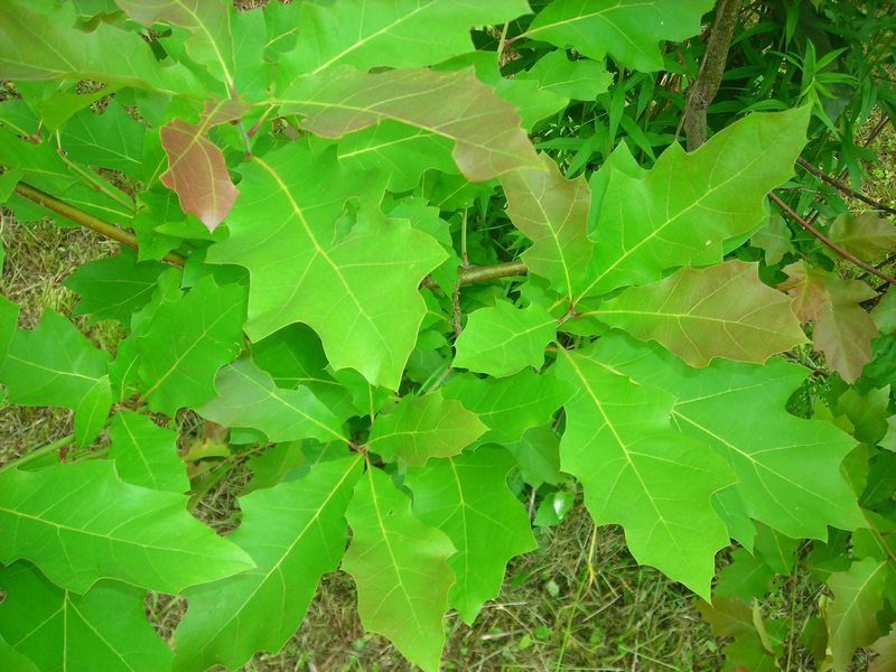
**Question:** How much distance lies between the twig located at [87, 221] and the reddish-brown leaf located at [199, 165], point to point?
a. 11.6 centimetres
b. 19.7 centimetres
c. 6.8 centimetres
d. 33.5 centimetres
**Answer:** b

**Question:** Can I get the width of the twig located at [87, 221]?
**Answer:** 0.8 centimetres

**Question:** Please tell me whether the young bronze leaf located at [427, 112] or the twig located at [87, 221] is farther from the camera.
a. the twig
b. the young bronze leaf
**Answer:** a

